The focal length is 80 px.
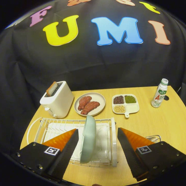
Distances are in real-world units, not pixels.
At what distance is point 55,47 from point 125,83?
2.251ft

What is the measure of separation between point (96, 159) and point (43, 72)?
2.742ft

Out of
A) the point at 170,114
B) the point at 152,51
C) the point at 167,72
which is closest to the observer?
the point at 170,114

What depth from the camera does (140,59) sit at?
0.540 m

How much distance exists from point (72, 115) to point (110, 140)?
0.291 metres

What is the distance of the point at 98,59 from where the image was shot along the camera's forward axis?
1.934 ft

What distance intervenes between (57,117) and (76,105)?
0.512ft

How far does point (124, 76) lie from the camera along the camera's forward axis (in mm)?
667

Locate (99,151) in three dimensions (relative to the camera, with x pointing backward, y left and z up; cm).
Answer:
(-27.2, -2.1, -28.1)

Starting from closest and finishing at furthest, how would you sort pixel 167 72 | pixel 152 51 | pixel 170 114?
1. pixel 170 114
2. pixel 152 51
3. pixel 167 72

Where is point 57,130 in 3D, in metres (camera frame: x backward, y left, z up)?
(-0.399, 0.203, -0.238)

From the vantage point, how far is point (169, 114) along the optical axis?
12.96 inches

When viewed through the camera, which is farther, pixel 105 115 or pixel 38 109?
pixel 38 109

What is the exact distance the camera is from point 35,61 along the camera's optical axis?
58.8 centimetres

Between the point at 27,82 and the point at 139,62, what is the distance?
1.137m

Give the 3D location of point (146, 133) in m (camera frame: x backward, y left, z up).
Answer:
(-0.292, -0.248, -0.217)

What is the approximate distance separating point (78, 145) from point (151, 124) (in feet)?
1.233

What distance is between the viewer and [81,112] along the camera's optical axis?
484 mm

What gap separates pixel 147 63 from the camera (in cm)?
55.0

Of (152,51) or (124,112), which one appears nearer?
(124,112)

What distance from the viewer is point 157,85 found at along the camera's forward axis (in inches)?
26.18

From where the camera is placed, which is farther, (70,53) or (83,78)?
(83,78)

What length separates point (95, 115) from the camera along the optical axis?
0.466 m
